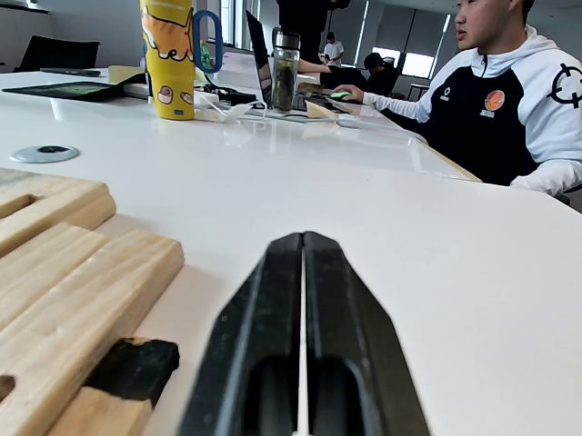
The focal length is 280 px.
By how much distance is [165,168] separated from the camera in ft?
1.00

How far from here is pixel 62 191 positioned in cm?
18.0

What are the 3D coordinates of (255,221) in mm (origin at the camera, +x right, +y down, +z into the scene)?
(-35, -8, 229)

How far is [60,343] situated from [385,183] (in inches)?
13.47

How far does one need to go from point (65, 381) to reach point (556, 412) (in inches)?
7.63

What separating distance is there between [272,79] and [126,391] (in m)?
0.80

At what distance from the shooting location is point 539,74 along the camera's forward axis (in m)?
0.73

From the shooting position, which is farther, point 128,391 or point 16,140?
point 16,140

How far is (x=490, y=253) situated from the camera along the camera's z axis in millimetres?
234

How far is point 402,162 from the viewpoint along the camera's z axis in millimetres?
470

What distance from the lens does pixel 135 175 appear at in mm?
277

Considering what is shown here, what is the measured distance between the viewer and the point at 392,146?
580 mm

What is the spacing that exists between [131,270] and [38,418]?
0.213 feet

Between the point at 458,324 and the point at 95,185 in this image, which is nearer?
the point at 458,324

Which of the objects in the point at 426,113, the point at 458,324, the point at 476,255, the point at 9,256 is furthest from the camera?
the point at 426,113

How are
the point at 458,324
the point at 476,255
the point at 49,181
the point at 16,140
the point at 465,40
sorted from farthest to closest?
the point at 465,40 > the point at 16,140 > the point at 476,255 > the point at 49,181 > the point at 458,324

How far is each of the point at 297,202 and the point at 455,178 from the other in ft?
0.93

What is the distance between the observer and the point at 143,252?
0.14 m

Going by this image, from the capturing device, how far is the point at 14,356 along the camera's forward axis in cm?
9.0

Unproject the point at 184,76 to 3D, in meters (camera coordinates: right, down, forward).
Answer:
(-0.201, -0.275, 0.496)

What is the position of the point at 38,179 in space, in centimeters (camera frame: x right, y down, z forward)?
(-17.8, -3.5, 19.0)

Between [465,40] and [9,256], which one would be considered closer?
[9,256]

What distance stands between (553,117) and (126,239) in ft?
3.21
